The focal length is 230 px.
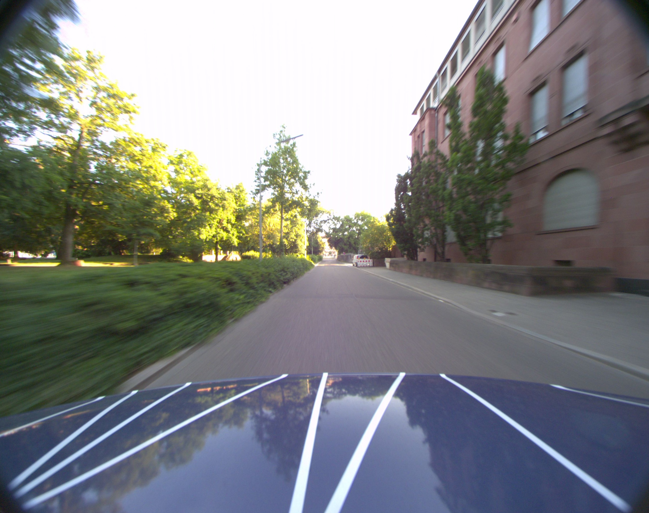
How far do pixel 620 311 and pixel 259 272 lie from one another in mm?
11314

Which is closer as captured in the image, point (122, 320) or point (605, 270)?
point (122, 320)

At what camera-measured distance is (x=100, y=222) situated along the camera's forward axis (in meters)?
27.8

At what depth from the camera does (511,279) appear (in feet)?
27.8

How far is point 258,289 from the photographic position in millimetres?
8235

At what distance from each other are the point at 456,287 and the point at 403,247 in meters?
8.70

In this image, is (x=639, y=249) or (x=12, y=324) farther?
(x=639, y=249)

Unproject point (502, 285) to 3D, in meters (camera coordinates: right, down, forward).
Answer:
(6.89, 1.04, 8.90)

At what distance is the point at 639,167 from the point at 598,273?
11.4 feet

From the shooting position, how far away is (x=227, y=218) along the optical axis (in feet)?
102

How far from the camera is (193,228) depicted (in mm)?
28291

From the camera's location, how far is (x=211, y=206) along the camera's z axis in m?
29.1

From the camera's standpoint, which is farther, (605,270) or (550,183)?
(550,183)

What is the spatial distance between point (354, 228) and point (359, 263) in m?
46.2

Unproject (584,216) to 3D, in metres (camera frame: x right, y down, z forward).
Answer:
(10.16, -1.69, 8.95)

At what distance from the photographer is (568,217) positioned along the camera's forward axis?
9547mm

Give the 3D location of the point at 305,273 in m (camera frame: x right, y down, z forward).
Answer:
(-1.90, 1.30, 20.82)

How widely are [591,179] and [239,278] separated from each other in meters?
13.7

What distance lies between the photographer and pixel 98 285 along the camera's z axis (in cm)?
460

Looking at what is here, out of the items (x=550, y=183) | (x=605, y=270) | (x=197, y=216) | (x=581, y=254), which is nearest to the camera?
(x=605, y=270)

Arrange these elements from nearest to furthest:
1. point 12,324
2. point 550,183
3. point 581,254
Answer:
point 12,324 < point 581,254 < point 550,183

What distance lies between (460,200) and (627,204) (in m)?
4.94

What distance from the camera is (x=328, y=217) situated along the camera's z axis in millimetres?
70706
